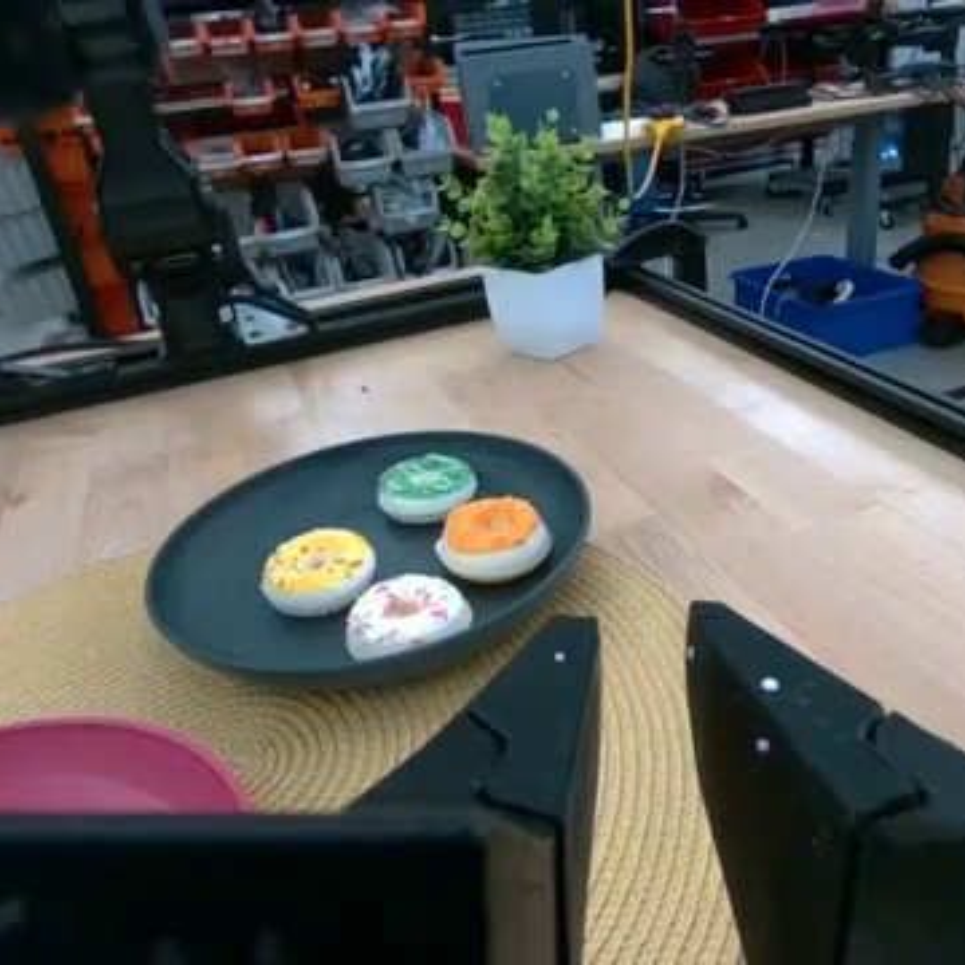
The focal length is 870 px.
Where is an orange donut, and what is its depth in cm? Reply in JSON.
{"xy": [491, 524], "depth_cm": 38.3}
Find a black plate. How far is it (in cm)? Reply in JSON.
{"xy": [218, 620], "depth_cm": 36.4}
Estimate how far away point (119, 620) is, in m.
0.386
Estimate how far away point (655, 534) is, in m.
0.412
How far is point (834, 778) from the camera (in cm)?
6.4
